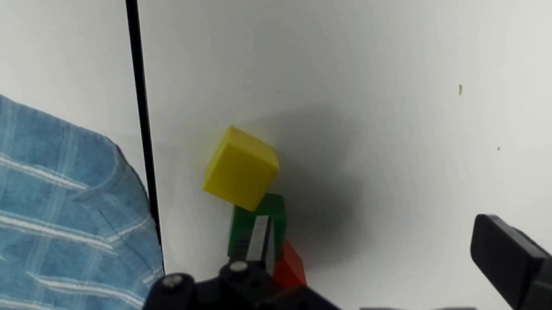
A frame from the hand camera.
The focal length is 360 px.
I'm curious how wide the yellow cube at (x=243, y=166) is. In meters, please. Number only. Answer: 0.052
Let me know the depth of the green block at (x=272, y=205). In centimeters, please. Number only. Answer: 36.1
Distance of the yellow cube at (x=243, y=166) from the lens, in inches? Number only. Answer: 12.0
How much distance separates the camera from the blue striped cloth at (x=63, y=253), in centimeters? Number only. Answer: 37.2
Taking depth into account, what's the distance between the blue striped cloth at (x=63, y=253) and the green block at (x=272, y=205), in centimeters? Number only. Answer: 22.0
